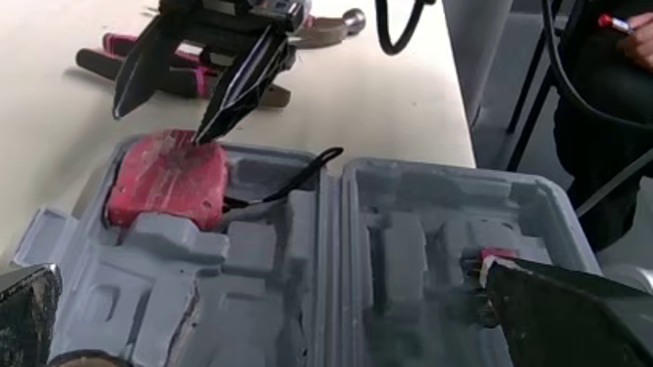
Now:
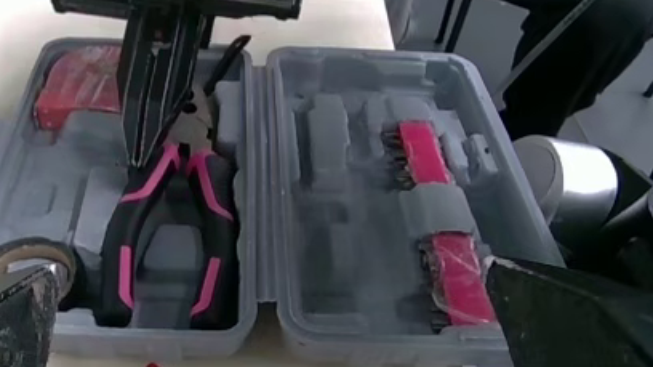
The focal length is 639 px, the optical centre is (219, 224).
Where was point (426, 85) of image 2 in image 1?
[510, 207]
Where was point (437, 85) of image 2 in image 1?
[522, 208]
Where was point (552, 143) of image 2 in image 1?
[645, 275]
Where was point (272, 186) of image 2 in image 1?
[343, 312]
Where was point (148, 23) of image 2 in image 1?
moved
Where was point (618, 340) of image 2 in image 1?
on the gripper
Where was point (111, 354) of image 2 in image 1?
out of view
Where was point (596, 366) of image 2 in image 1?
on the gripper
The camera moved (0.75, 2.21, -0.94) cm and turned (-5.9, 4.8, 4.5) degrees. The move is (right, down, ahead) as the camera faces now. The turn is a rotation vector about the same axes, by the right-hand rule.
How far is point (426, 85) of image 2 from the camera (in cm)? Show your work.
Match in image 1: (510, 207)
Lens distortion: small
Without the rotation = (510, 207) rotated by (5.9, -4.8, -4.5) degrees = (445, 122)
Disparity in y = 122 - 85 = 37 px
Pixels from centre = 122 - 224 = -102 px
Depth = (focal length × move down - pixels from centre × move ahead) / disparity = (639 × 2.21 - (-102) × (-0.94)) / 37 = (1412.19 - 95.88) / 37 = 1316.31 / 37 = 35.6 cm
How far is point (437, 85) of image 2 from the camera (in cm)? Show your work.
Match in image 1: (522, 208)
Lens distortion: small
Without the rotation = (522, 208) rotated by (5.9, -4.8, -4.5) degrees = (457, 122)
Disparity in y = 122 - 85 = 37 px
Pixels from centre = 122 - 224 = -102 px
Depth = (focal length × move down - pixels from centre × move ahead) / disparity = (639 × 2.21 - (-102) × (-0.94)) / 37 = (1412.19 - 95.88) / 37 = 1316.31 / 37 = 35.6 cm
